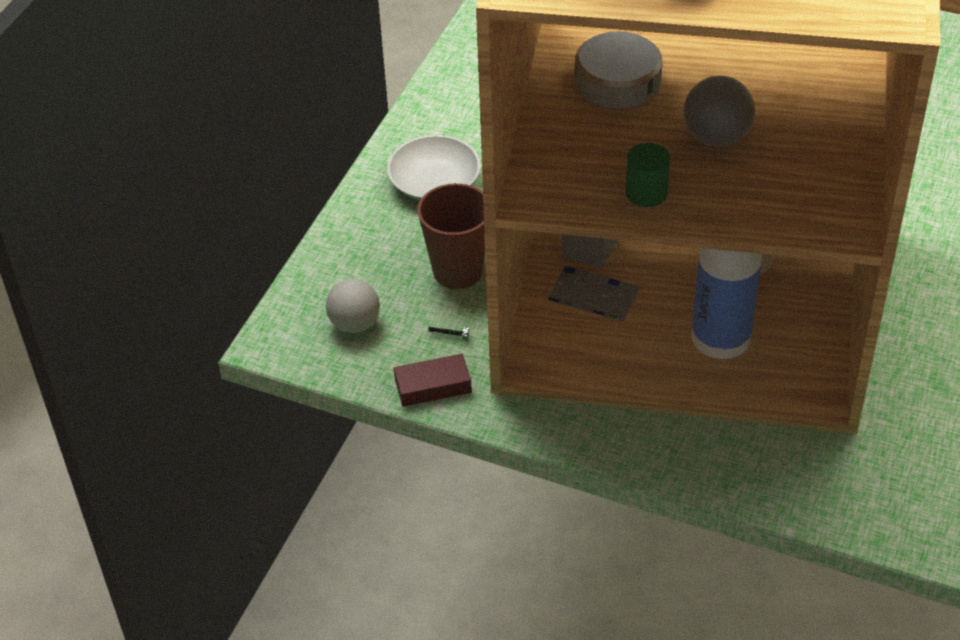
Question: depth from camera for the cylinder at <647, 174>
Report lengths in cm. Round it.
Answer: 154 cm

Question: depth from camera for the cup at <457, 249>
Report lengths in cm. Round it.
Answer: 179 cm

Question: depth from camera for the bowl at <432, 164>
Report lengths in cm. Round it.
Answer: 198 cm

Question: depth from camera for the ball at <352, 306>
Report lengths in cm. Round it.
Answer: 177 cm

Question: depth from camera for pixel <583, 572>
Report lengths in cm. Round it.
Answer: 272 cm

